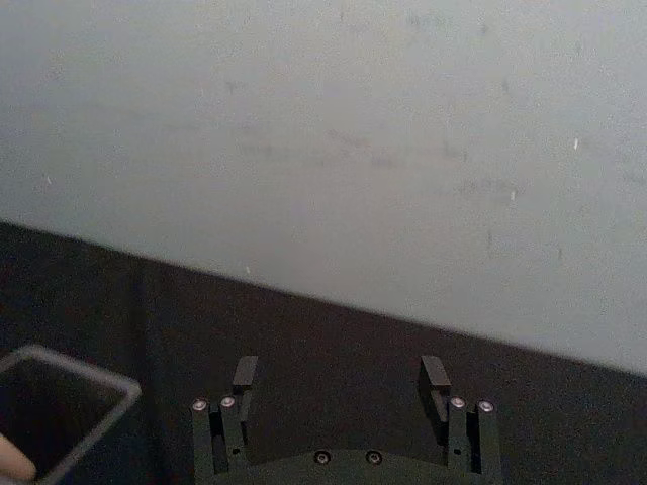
What's the distance to the spot at pixel column 358, row 183 from the camera position, in centimetres?
39.3
Find the distance between the spot at pixel column 391, row 203 and the camera. (in centimetres)
39.1
What distance separates the spot at pixel column 428, row 130 from the camera, in centimetres?
35.5
Let me know whether the spot at pixel column 304, row 225 is farther from the camera than 20 centimeters. (yes/no)
Yes.
what is the distance from camera to the spot at pixel column 83, row 247 minus the distance to the spot at pixel column 206, row 97
(in centimetres)
10.7
In this picture, how far from the camera is the spot at pixel column 178, row 190, in centimetres?
45.9
